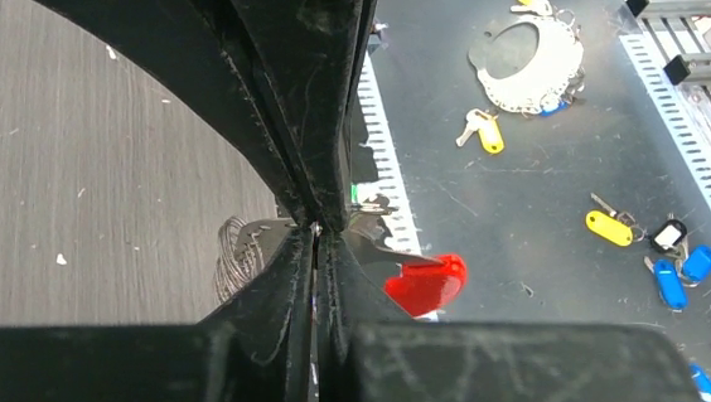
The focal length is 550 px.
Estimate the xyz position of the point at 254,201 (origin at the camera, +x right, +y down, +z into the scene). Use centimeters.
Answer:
(-9.7, 0.0, 51.4)

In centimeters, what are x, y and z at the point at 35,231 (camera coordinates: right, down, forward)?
(-28.1, 2.7, 46.0)

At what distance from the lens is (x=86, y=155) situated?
1.637 ft

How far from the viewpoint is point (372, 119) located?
1.894ft

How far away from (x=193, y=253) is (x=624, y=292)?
41.0 cm

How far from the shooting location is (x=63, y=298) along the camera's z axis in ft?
1.45

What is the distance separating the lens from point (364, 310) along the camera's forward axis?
0.09 metres

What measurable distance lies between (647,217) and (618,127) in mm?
112

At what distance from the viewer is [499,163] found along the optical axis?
1.914ft

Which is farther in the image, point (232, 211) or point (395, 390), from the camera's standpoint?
point (232, 211)

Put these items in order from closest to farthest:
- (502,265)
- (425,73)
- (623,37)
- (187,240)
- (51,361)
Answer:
(51,361) < (187,240) < (502,265) < (425,73) < (623,37)

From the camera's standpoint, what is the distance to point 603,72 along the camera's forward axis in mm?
673

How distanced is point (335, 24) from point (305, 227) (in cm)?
6.9

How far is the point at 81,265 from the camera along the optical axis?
0.46 m

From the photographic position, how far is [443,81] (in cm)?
61.9

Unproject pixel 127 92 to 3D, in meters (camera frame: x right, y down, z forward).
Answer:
(-0.233, -0.111, 0.537)

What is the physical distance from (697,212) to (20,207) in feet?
2.23

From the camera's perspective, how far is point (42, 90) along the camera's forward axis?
51.9 centimetres

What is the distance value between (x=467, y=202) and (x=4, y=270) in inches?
16.78

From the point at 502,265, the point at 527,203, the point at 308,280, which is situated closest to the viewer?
the point at 308,280

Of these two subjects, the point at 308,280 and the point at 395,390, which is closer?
the point at 395,390

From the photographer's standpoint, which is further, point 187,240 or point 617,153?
point 617,153

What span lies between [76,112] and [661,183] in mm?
621
